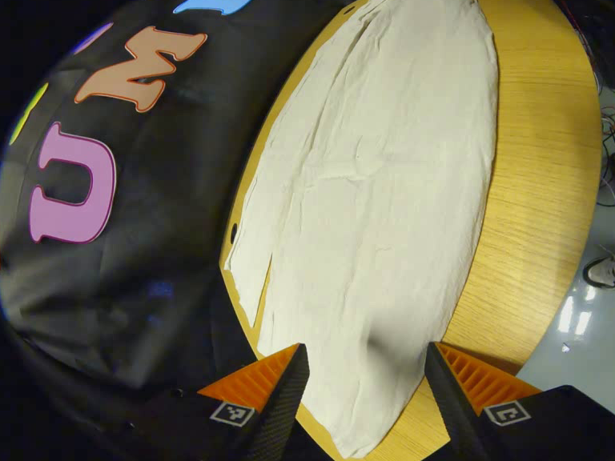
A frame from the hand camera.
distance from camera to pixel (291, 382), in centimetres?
10.5
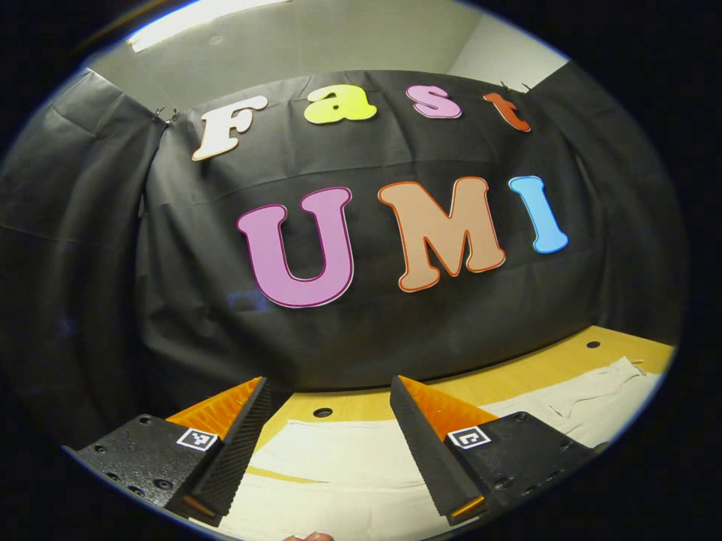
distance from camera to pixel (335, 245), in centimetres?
54.3
